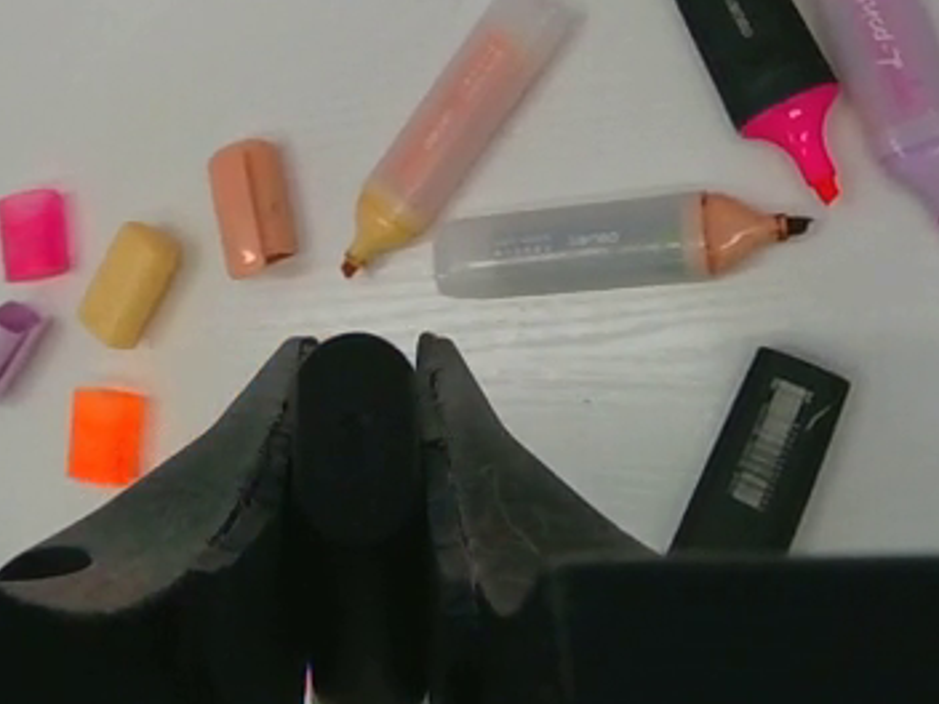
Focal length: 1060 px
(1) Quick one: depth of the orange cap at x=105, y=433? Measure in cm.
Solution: The depth is 36.1 centimeters.
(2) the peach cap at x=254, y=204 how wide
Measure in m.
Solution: That'd be about 0.025 meters.
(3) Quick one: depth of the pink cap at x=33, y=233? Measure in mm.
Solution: Looks like 383 millimeters.
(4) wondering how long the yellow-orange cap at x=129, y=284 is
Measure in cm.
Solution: My estimate is 4.3 centimeters.
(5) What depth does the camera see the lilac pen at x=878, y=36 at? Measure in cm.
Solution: It's about 25.9 centimeters away.
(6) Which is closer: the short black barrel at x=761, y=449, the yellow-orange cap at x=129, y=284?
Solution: The short black barrel is nearer.
